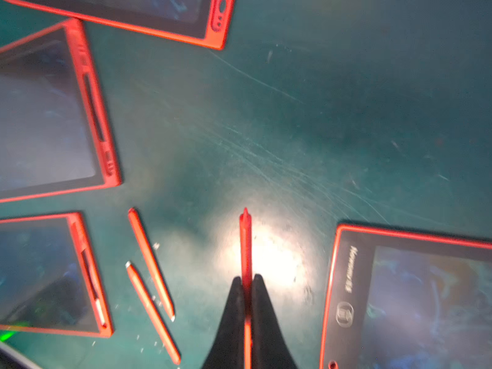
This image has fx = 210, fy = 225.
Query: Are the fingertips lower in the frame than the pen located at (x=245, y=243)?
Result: Yes.
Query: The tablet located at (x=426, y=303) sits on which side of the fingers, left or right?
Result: Right.
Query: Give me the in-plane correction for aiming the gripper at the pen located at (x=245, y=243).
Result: 0.0 cm to the right; 2.6 cm up.
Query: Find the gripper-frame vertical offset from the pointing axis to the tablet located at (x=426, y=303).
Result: 6.7 cm down.
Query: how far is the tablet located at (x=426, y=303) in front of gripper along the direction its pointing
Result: About 3.8 cm.
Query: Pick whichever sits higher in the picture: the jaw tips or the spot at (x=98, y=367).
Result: The jaw tips.
